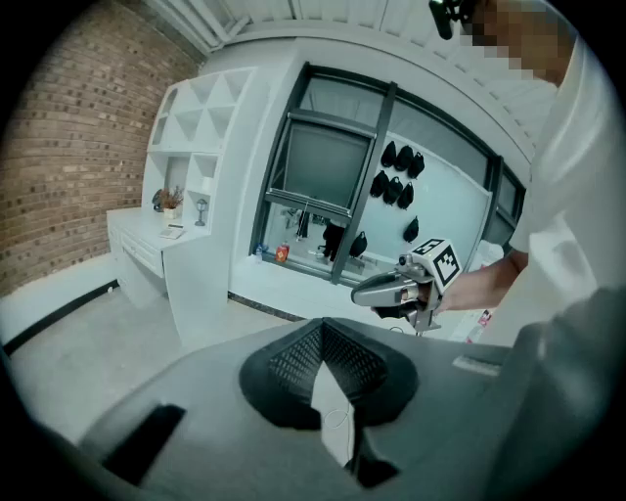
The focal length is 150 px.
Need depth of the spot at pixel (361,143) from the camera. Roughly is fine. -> Looking through the camera, the spot at pixel (361,143) is about 48 in away.
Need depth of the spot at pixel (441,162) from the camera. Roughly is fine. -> Looking through the camera, the spot at pixel (441,162) is about 45 in away.
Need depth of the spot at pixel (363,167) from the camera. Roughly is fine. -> Looking through the camera, the spot at pixel (363,167) is about 48 in away.
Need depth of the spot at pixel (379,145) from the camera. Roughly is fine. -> Looking through the camera, the spot at pixel (379,145) is about 44 in away.
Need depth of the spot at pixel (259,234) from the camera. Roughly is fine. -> Looking through the camera, the spot at pixel (259,234) is about 60 in away.
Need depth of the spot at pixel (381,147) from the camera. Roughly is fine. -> Looking through the camera, the spot at pixel (381,147) is about 44 in away.
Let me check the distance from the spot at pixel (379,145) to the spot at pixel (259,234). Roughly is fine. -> The straight-line distance between the spot at pixel (379,145) and the spot at pixel (259,234) is 58 in.
